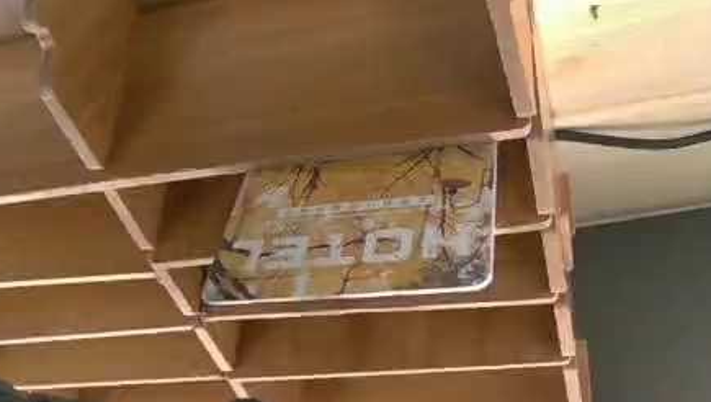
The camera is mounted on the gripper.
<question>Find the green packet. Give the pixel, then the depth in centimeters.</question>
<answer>I'd need a view that shows the green packet, and this one doesn't.</answer>
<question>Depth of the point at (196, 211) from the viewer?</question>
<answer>The depth is 19.8 centimeters.</answer>
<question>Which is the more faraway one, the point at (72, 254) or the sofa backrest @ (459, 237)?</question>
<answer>I'd need a view that shows the sofa backrest, and this one doesn't.</answer>
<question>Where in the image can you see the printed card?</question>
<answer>(353, 232)</answer>
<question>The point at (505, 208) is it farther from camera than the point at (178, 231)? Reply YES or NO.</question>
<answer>NO</answer>
